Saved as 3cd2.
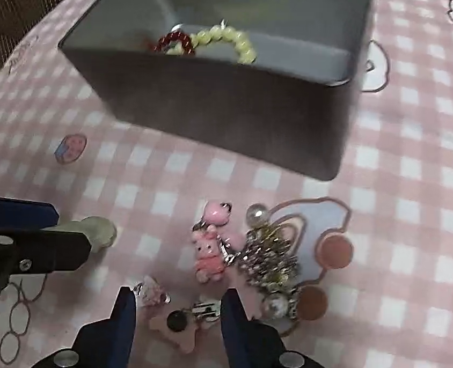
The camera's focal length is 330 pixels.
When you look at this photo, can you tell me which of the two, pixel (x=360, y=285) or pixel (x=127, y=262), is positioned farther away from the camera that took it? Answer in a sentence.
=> Between pixel (x=360, y=285) and pixel (x=127, y=262), the more distant from the lens is pixel (x=127, y=262).
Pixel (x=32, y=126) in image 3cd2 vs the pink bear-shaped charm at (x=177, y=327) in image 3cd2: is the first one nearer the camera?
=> No
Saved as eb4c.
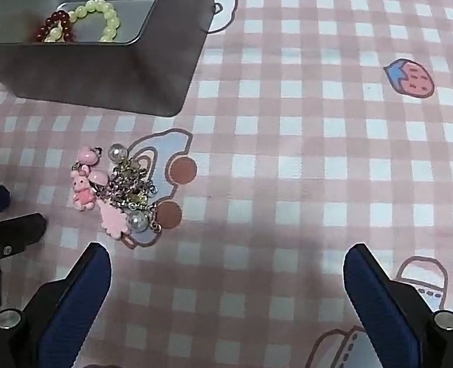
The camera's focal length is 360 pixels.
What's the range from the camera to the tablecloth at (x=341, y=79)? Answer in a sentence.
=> The estimated depth of the tablecloth at (x=341, y=79) from the camera is 0.192 m.
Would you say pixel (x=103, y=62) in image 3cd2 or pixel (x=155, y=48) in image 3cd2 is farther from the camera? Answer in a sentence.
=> Of pixel (x=103, y=62) in image 3cd2 and pixel (x=155, y=48) in image 3cd2, the one sitting further away is pixel (x=155, y=48) in image 3cd2.
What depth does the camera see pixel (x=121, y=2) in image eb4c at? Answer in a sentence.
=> The image puts pixel (x=121, y=2) in image eb4c at a depth of 0.237 m.
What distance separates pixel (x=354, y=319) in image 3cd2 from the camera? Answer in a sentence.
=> The camera's distance to pixel (x=354, y=319) in image 3cd2 comes out to 0.126 m.
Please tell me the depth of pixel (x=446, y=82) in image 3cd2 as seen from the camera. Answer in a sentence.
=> Relative to the camera, pixel (x=446, y=82) in image 3cd2 sits at a depth of 0.167 m.
